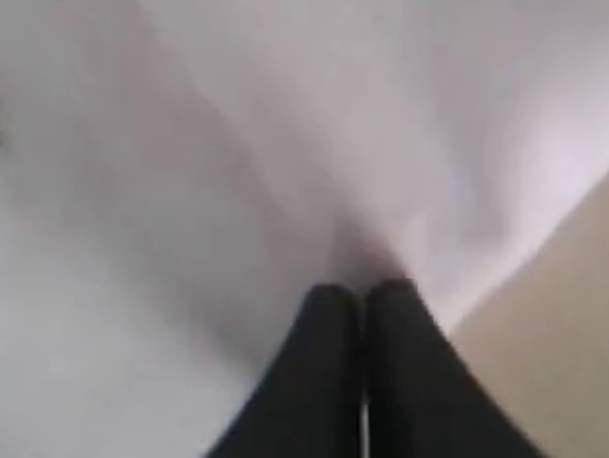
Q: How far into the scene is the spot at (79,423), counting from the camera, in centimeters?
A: 13.8 cm.
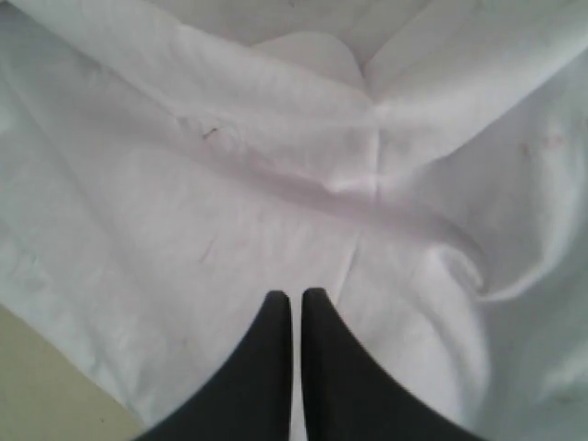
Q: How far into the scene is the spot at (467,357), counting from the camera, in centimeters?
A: 17.8 cm.
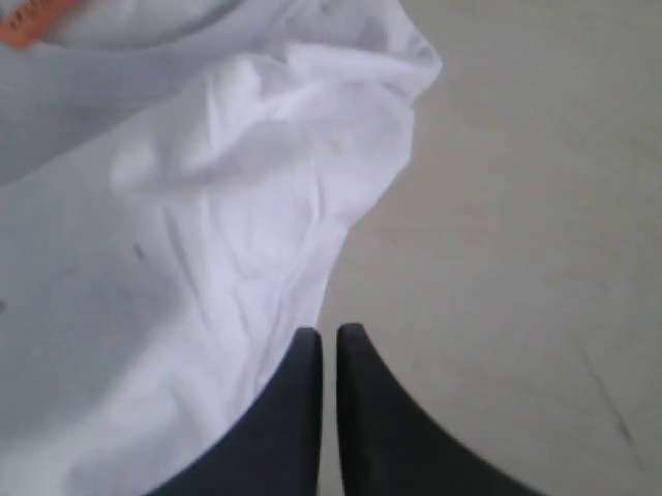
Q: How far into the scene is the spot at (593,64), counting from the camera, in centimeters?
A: 21.3 cm.
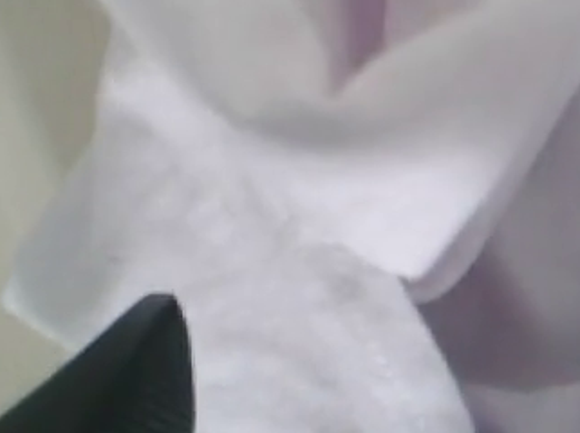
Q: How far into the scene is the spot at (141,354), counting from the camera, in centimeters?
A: 10.8 cm.
